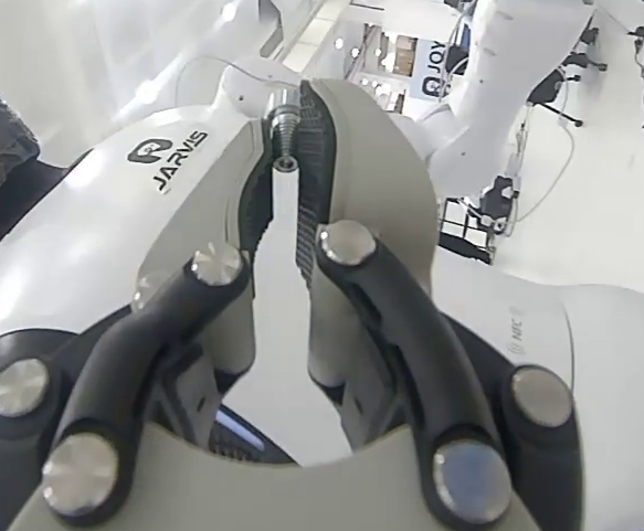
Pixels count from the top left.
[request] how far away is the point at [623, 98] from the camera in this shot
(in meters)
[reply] I'd say 2.497 m.
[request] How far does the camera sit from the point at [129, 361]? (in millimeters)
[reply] 77 mm from the camera.
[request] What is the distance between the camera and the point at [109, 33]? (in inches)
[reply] The point at [109, 33] sits about 144.8 in away.
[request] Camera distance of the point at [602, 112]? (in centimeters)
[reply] 271.2 cm.
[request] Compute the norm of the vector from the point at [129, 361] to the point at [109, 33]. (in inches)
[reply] Around 169.3 in, point to point.
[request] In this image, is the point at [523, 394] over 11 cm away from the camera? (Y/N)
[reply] N
